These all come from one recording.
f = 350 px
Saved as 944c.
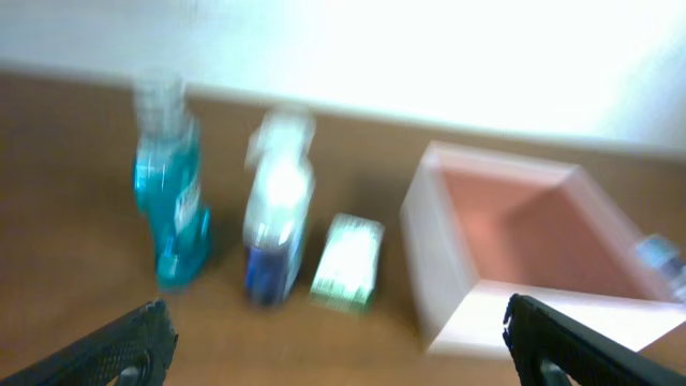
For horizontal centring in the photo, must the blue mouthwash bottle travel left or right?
right
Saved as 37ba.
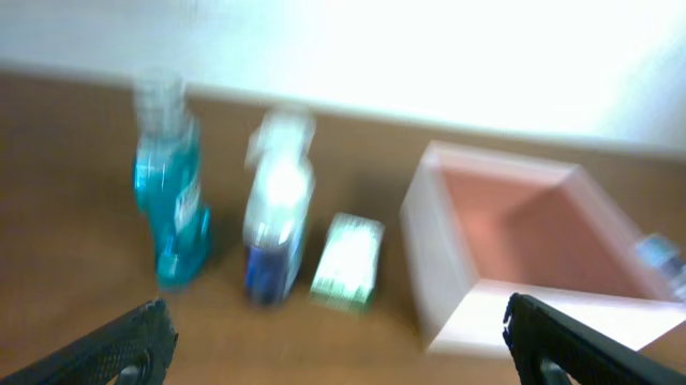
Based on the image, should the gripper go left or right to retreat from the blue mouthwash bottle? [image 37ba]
right
